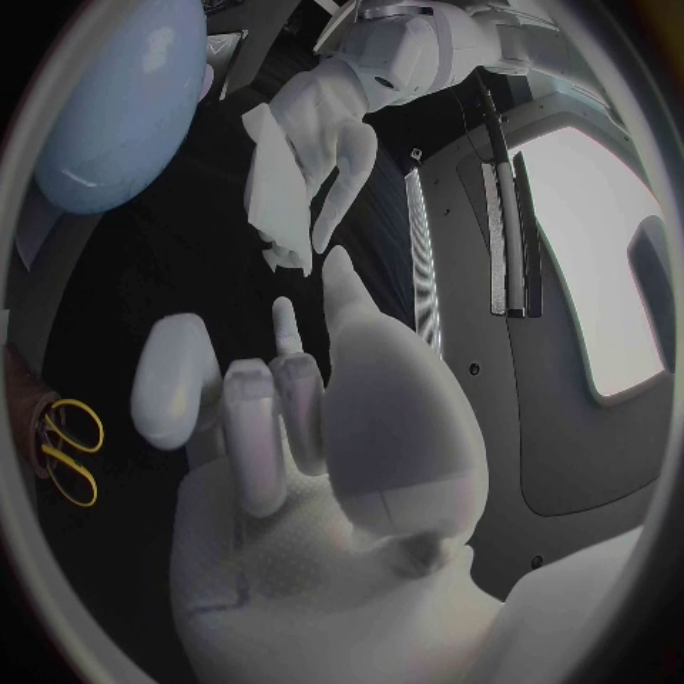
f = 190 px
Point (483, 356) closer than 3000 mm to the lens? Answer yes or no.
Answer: yes
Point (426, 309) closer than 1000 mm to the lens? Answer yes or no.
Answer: no
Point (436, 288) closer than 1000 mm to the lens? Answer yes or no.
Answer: no
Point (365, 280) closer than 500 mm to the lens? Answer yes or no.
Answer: no
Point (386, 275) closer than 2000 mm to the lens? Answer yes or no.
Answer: yes
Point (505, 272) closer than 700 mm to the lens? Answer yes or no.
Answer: yes
